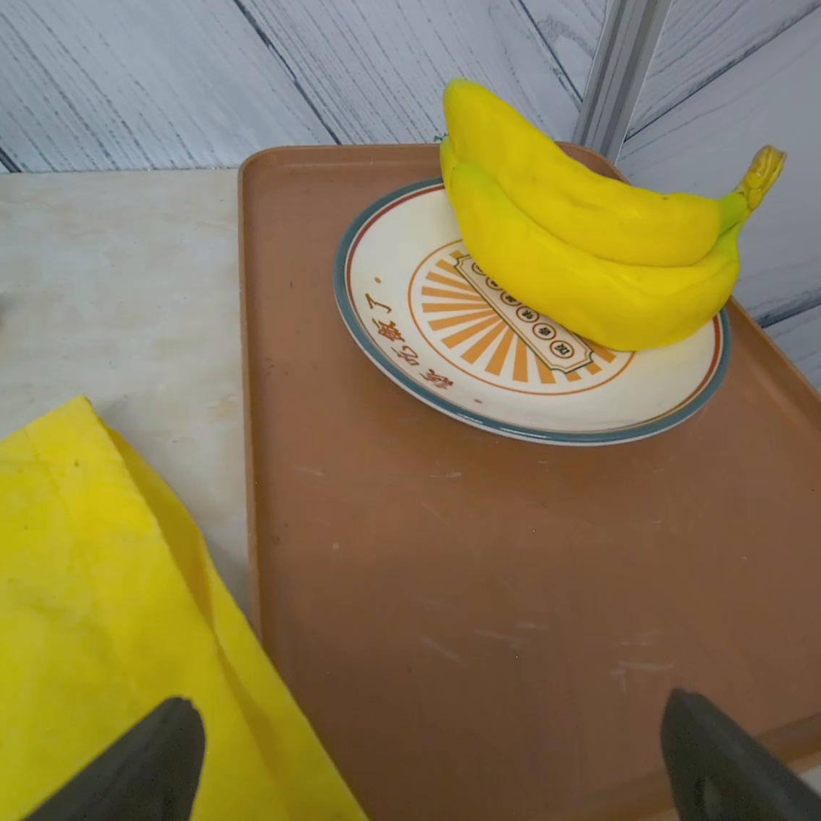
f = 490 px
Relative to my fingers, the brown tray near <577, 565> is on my right.
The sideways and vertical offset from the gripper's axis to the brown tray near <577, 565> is 1.8 inches right and 1.5 inches down.
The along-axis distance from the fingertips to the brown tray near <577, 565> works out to 3.0 inches.
